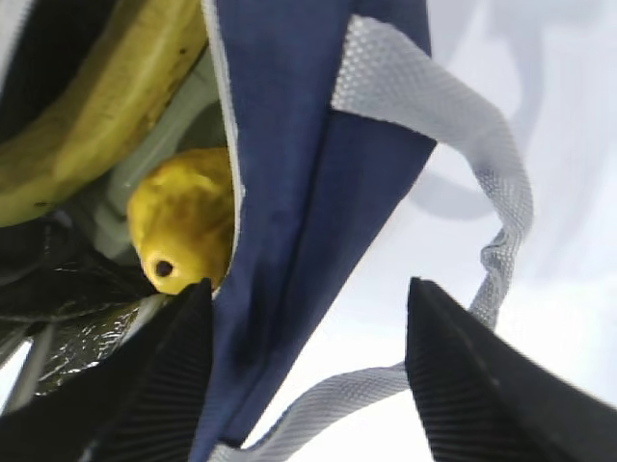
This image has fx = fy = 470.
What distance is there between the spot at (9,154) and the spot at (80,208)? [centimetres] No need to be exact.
4 cm
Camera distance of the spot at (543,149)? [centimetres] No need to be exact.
25 cm
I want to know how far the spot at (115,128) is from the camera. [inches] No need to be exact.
7 in
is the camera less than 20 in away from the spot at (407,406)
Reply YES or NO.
YES
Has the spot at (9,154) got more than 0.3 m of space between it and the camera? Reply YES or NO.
NO
